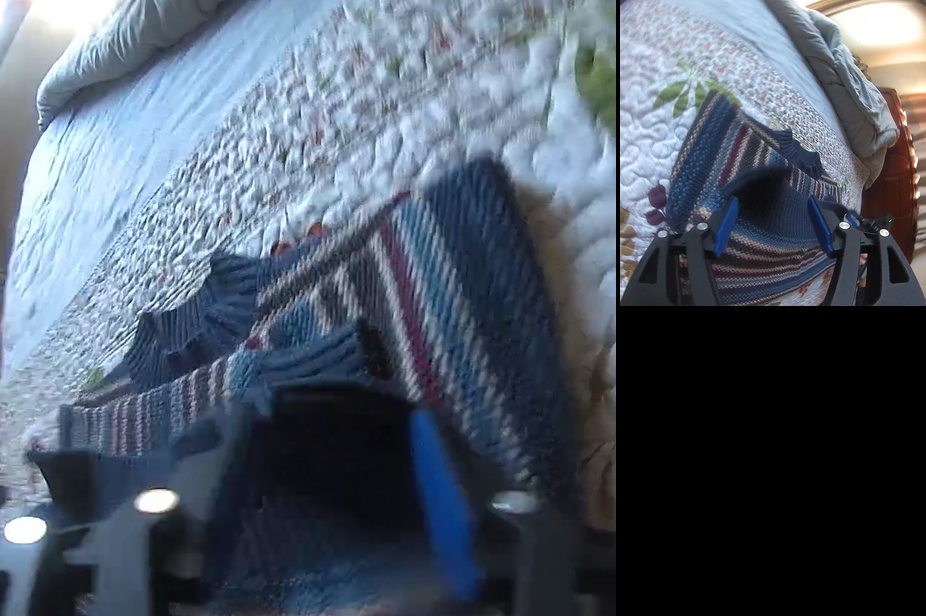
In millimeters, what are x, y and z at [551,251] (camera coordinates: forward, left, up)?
(156, -94, 22)

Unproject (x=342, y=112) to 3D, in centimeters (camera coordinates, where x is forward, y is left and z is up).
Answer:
(26.3, -2.1, 12.3)

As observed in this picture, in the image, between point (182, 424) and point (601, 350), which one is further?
point (182, 424)

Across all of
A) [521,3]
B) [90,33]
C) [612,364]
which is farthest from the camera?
[90,33]

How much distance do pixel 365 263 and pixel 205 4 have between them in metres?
0.548

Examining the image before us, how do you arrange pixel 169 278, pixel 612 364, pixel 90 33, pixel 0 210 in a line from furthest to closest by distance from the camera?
pixel 0 210 > pixel 90 33 > pixel 169 278 > pixel 612 364

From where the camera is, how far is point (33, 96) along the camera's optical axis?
1609 mm

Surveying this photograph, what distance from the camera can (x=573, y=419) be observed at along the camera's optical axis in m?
0.122

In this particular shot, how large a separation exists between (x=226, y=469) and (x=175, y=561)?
0.087ft

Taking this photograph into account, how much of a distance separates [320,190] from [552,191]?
142mm

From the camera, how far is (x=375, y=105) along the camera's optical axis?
244mm

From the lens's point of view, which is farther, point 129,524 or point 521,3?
point 521,3

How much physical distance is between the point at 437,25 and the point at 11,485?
942mm

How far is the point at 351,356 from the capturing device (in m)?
0.186

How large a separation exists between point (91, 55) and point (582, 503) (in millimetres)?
1031

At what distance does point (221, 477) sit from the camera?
8.6 cm

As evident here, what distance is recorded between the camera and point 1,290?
93.17 inches

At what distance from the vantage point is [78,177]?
0.816 meters

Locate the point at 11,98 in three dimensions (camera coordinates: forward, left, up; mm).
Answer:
(1572, 1376, 953)

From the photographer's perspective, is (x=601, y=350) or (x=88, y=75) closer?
(x=601, y=350)

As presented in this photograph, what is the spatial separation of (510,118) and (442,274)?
0.089m

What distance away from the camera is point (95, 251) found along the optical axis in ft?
2.050

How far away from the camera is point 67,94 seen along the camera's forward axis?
1.002 metres
